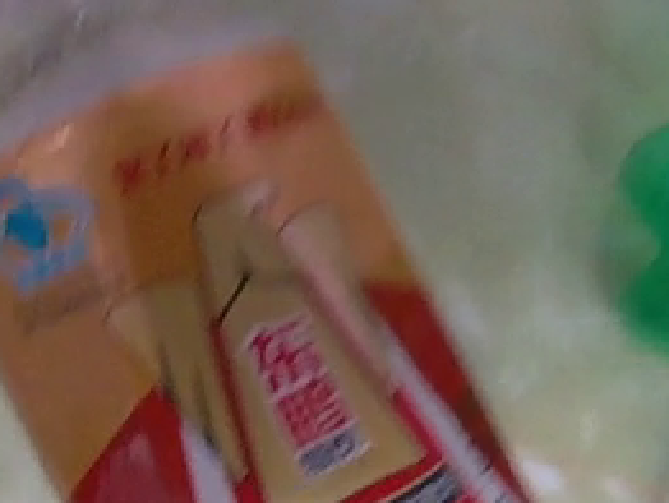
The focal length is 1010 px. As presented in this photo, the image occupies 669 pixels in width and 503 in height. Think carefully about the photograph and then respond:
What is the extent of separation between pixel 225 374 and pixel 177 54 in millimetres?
40

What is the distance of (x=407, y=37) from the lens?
18.6 centimetres

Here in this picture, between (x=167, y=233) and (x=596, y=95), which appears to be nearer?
(x=167, y=233)

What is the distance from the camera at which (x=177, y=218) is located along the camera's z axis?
0.404ft

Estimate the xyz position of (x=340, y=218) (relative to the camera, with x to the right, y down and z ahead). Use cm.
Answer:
(0.1, -0.4, 13.4)

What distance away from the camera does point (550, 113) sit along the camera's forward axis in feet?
0.634

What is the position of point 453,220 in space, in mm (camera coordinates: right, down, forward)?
(22, -6, 189)

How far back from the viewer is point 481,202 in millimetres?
190

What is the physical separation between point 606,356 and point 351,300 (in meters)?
0.084

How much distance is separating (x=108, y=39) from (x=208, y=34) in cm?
1.2

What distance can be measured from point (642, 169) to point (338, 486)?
3.43 inches

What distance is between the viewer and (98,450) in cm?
12.5

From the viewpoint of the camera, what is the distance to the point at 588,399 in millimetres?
196

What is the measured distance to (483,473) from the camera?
0.134 m

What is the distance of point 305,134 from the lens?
133 millimetres

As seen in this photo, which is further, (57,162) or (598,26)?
(598,26)

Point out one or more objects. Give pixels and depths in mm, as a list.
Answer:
- red-labelled bottle (223, 409): 122 mm

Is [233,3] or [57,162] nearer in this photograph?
[57,162]
